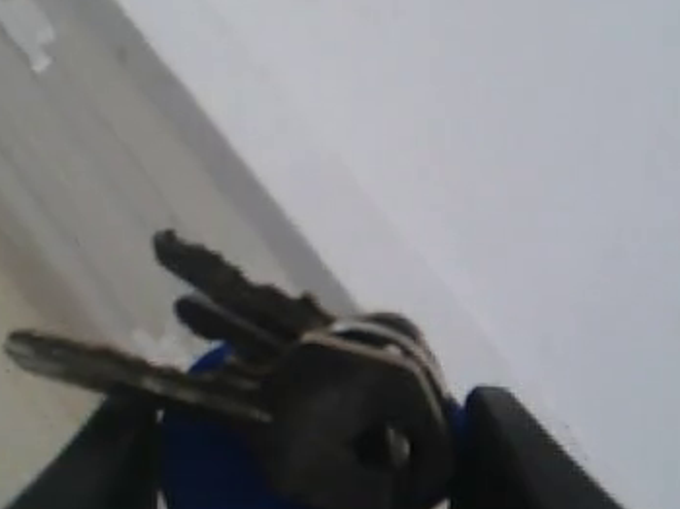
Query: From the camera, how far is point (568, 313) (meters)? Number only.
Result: 0.217
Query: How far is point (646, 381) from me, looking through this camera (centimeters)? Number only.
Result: 21.8
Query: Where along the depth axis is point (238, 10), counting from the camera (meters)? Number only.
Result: 0.220
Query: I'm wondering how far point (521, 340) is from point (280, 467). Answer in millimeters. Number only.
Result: 118
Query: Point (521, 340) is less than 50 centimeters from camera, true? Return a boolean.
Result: True
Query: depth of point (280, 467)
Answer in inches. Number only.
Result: 4.0
